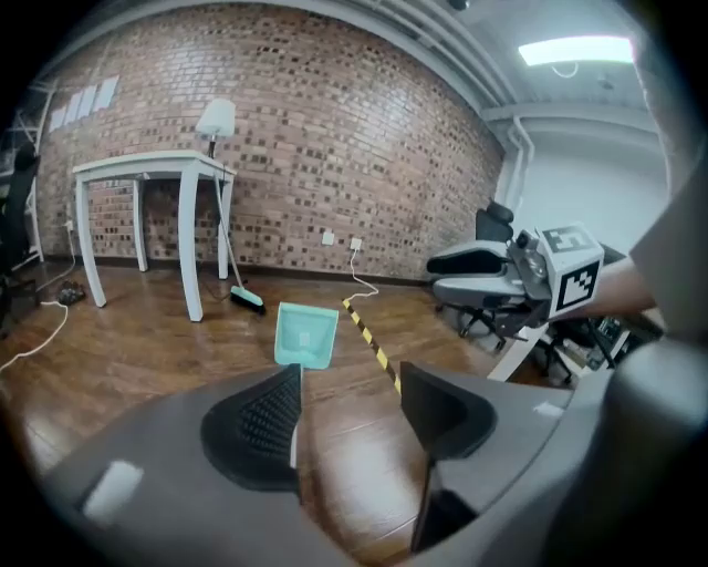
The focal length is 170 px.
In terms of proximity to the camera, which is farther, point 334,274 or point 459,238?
point 459,238

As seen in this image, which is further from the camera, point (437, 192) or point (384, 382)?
point (437, 192)

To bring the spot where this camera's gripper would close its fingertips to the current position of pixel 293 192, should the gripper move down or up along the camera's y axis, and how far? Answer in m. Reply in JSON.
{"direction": "up", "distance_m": 0.713}

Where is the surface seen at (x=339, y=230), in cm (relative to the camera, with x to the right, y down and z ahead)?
(-11.7, -43.5, 134.5)

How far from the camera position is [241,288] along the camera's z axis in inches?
32.72

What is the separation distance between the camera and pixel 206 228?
94.2cm

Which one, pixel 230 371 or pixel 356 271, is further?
pixel 356 271

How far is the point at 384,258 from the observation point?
5.379 feet

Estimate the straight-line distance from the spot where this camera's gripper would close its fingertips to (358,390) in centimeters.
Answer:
61.2

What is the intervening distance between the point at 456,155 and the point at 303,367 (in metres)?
2.315

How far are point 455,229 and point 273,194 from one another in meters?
2.005

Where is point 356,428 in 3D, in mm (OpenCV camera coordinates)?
(12, 478, 452)

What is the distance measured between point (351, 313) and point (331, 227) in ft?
2.315

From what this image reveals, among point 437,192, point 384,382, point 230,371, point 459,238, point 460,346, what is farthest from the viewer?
point 459,238

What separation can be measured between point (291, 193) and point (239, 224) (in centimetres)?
43.8

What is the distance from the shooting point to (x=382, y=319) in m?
1.137

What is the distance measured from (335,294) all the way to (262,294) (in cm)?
54.2

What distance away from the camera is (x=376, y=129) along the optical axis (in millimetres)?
1048

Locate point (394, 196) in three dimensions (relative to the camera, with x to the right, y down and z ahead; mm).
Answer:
(369, -780, 1380)

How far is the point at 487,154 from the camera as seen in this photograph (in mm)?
1513

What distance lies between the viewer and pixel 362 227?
1.409 meters

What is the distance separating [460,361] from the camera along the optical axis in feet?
2.853

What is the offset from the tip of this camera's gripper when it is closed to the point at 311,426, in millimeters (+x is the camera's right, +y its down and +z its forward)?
(-140, 400, 315)

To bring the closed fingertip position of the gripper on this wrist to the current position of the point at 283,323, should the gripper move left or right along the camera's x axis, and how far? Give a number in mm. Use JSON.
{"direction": "left", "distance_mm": 297}

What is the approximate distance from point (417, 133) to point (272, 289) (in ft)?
5.989

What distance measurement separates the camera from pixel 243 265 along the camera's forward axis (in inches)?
45.67

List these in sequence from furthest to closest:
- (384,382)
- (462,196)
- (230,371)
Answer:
(462,196) > (384,382) > (230,371)
